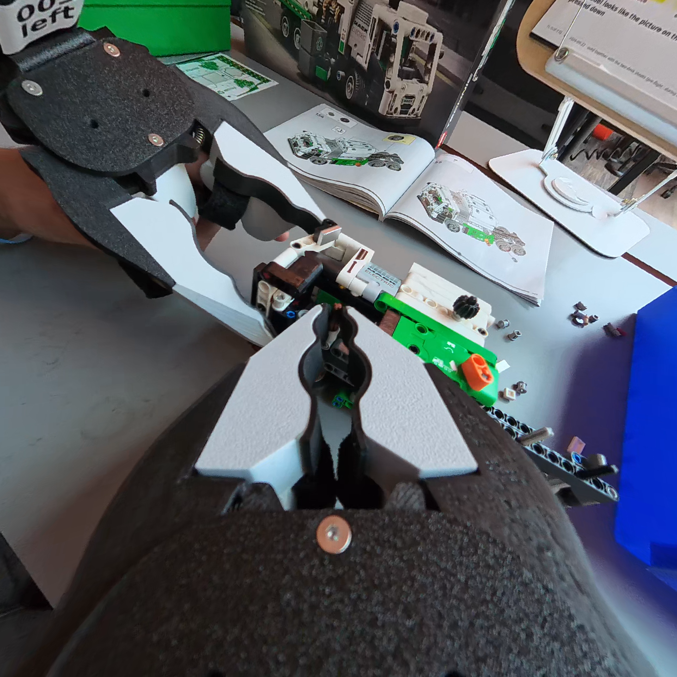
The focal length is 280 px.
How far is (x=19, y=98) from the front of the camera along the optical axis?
11.3cm

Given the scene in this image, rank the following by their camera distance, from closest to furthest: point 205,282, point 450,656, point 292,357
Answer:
point 450,656, point 292,357, point 205,282

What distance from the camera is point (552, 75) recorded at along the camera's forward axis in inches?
12.65

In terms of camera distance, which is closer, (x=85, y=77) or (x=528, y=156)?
(x=85, y=77)

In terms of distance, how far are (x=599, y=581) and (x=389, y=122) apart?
0.532m

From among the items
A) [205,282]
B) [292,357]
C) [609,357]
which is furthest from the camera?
[609,357]

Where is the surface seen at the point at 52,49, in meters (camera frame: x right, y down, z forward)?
(-0.120, -0.121, 0.119)

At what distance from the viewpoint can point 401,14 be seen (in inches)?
13.09

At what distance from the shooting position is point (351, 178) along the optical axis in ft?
1.036

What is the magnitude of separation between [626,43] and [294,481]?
493 millimetres

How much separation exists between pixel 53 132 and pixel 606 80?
45.5 cm

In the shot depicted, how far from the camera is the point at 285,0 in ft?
1.266

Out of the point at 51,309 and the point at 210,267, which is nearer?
the point at 210,267

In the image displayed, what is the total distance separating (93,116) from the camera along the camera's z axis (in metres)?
0.124

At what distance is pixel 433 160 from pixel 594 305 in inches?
10.69

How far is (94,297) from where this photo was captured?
205 mm

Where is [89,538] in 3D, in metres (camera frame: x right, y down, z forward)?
(-0.124, 0.100, 0.141)

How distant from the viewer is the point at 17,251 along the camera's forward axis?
0.692 ft

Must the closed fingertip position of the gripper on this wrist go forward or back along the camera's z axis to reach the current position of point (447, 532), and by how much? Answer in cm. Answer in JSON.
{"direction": "back", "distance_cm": 10.3}

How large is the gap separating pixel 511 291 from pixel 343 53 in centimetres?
39.3

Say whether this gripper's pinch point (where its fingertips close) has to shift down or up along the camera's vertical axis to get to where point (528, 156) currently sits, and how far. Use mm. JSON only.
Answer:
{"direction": "up", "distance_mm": 289}

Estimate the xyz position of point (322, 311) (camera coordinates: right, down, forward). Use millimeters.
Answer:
(-7, -12, 125)

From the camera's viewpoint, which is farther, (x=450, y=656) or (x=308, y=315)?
(x=308, y=315)

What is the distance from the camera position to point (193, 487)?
6.0 cm

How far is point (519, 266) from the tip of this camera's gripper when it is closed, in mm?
275

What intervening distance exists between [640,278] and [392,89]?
1.333ft

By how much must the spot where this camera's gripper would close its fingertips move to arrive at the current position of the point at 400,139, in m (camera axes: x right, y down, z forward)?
(0.085, -0.255, 0.233)
